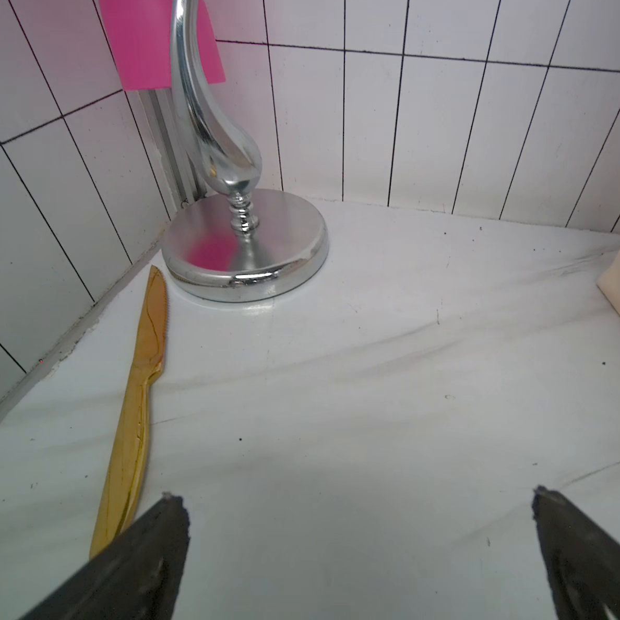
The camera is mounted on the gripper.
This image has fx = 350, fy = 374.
How far does the wooden knife sit from the gripper fingertips?
[A] 0.147 m
[B] 0.279 m
=> [A]
